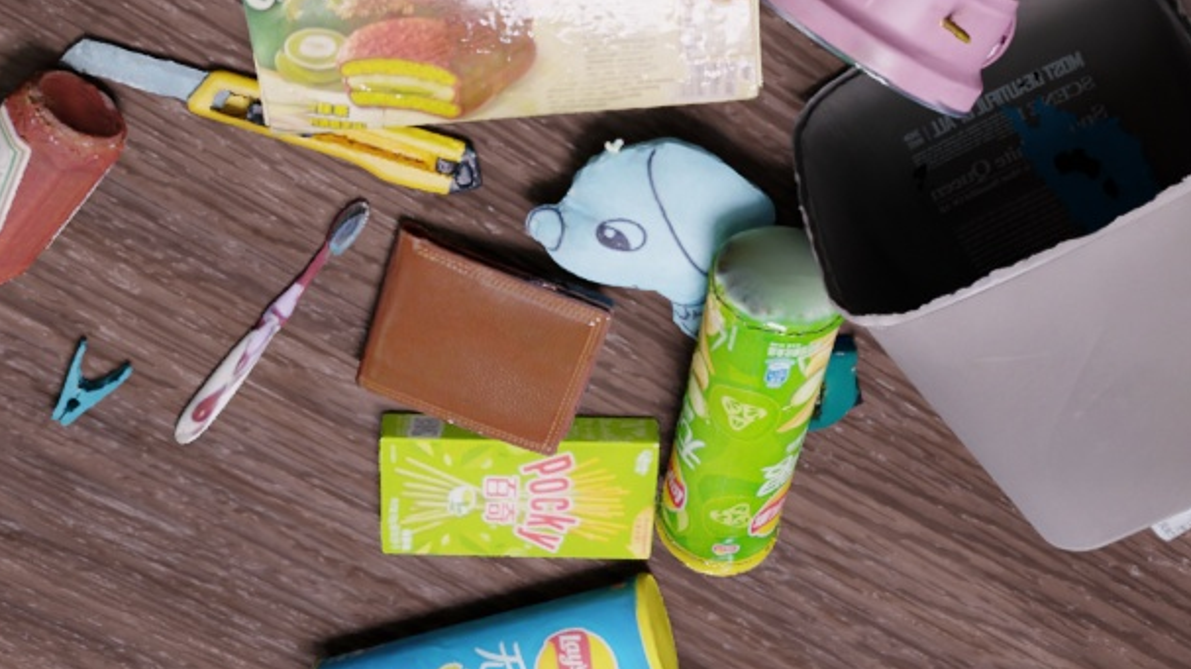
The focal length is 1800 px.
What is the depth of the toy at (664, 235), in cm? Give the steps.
Opposite edges: (528, 212), (696, 332)
Physical size across the view ≈ 10.8 cm
Size in pixels = √((696 - 528)² + (332 - 212)²) = 206 px
Distance = focal length × physical size / size in pixels = 1800 × 10.8 / 206 = 94.4 cm
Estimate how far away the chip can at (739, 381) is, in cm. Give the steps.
Opposite edges: (794, 227), (714, 576)
Physical size across the view ≈ 18.8 cm
Size in pixels = √((794 - 714)² + (576 - 227)²) = 358 px
Distance = focal length × physical size / size in pixels = 1800 × 18.8 / 358 = 94.5 cm
